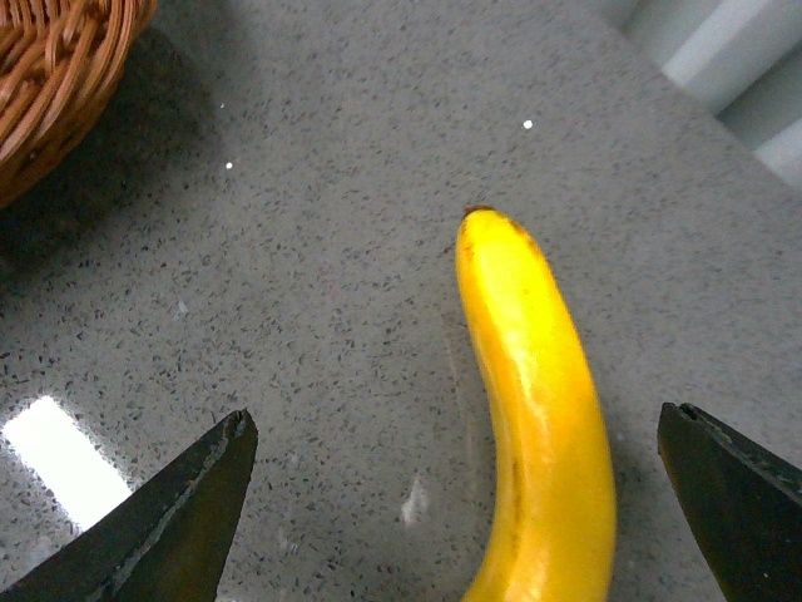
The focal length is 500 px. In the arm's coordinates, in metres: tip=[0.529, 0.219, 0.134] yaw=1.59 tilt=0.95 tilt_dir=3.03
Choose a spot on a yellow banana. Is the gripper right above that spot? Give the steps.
Yellow banana: at (549, 551)
Spot straight below the gripper: (374, 466)
Error right in the picture ~ 0.050 m
Error up in the picture ~ -0.028 m
Picture right, in the arm's axes = (cos(yaw), sin(yaw)) = (cos(1.59), sin(1.59)) = (-0.019, 1.000)
Picture up, in the arm's axes = (-sin(yaw), cos(yaw)) = (-1.000, -0.019)
Move = error right * picture right + error up * picture up = 0.050 * (-0.019, 1.000) + (-0.028) * (-1.000, -0.019) = (0.027, 0.051) m
Target = tip + move = (0.529, 0.219) + (0.027, 0.051) = (0.556, 0.270) m
Distance to move = sqrt(0.027**2 + 0.051**2) = 0.058 m
Lined up (within 0.02 m)? 0.058 >= 0.02, so no
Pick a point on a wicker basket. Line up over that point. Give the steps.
Wicker basket: at (63, 47)
Spot straight below the gripper: (374, 466)
Error right in the picture ~ -0.113 m
Error up in the picture ~ 0.118 m
Picture right, in the arm's axes = (cos(yaw), sin(yaw)) = (cos(1.59), sin(1.59)) = (-0.019, 1.000)
Picture up, in the arm's axes = (-sin(yaw), cos(yaw)) = (-1.000, -0.019)
Move = error right * picture right + error up * picture up = -0.113 * (-0.019, 1.000) + 0.118 * (-1.000, -0.019) = (-0.116, -0.115) m
Target = tip + move = (0.529, 0.219) + (-0.116, -0.115) = (0.413, 0.104) m
Distance to move = sqrt((-0.116)**2 + (-0.115)**2) = 0.163 m
Lined up before the move (within 0.02 m)? 0.163 >= 0.02, so no
